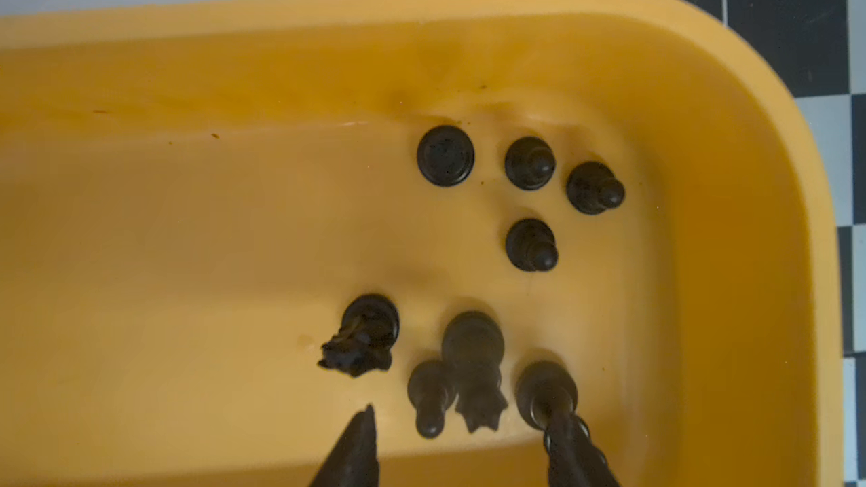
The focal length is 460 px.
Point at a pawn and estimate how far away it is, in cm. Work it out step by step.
Location: (429, 396)
Opposite edges: (422, 361), (441, 430)
Span in the image = √((441 - 422)² + (430 - 361)²) = 72 px
Physical span ≈ 2.2 cm
Depth = focal length · physical span / span in the image = 460 · 2.2 / 72 = 14.1 cm
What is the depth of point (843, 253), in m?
0.13
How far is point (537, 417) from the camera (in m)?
0.14
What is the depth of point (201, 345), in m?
0.15
